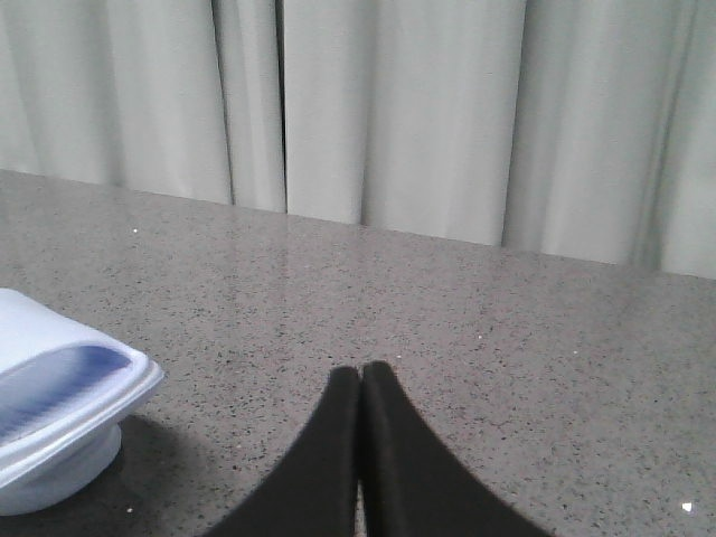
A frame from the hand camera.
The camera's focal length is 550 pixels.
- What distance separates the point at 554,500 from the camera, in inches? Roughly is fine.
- Approximately 12 inches.
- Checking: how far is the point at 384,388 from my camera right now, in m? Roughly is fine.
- Approximately 0.10 meters.
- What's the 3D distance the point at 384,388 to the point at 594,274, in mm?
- Approximately 531 millimeters.
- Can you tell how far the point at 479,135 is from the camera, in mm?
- Approximately 592 millimeters.
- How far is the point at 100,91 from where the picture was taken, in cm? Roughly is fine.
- Approximately 71 centimeters.
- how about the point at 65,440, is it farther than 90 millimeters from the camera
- Yes.
